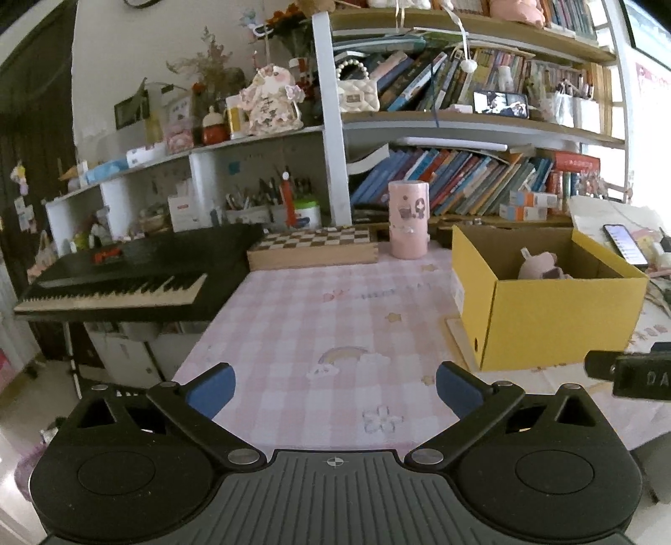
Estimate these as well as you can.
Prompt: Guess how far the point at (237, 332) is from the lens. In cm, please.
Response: approximately 45.7 centimeters

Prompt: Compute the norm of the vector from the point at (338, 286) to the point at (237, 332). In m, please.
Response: approximately 0.203 meters

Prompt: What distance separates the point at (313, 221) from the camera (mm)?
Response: approximately 839 millimeters

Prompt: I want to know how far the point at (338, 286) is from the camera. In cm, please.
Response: approximately 57.0 centimeters

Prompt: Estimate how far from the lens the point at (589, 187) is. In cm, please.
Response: approximately 68.4 centimeters

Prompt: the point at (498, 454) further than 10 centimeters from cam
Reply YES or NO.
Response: NO

